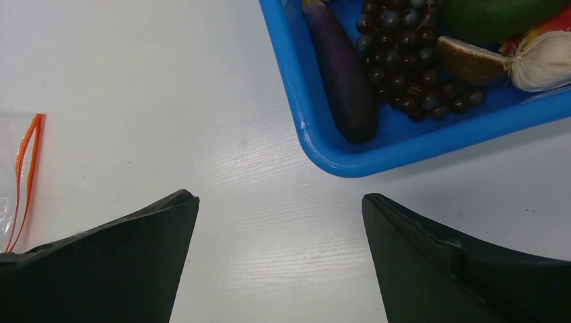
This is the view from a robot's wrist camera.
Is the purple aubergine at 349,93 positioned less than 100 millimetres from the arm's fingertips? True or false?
False.
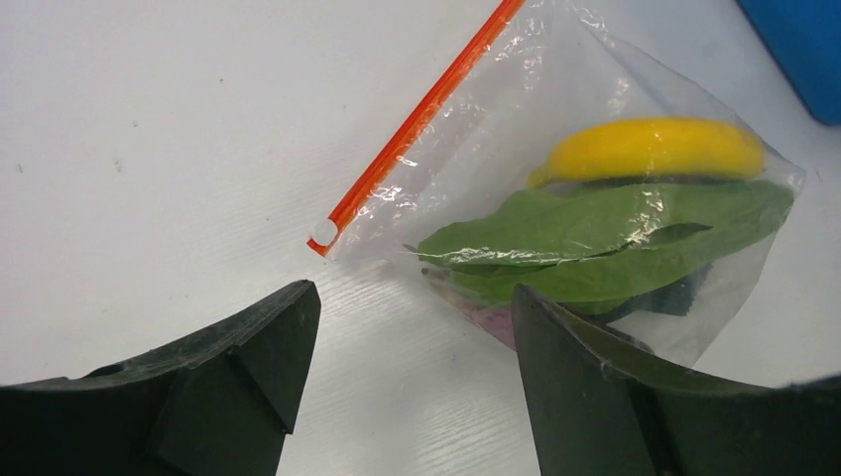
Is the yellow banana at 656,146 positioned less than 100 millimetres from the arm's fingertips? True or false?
False.
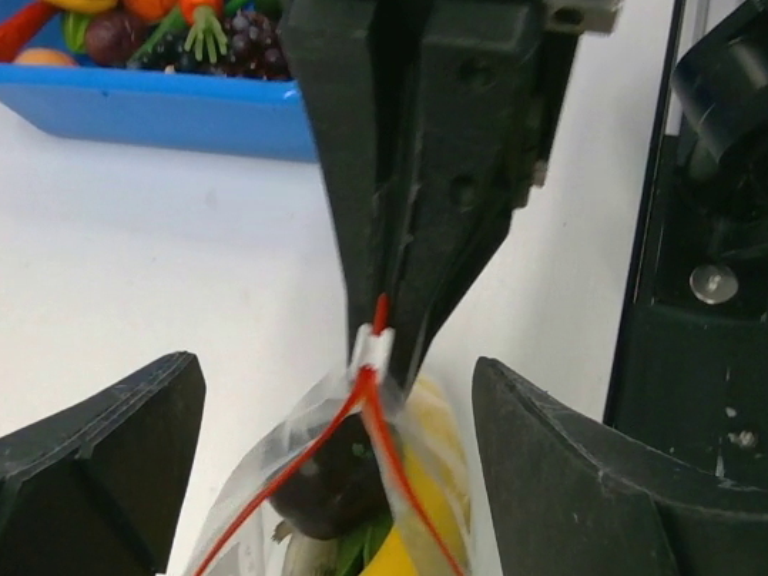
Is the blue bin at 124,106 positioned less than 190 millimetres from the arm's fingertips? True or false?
False.
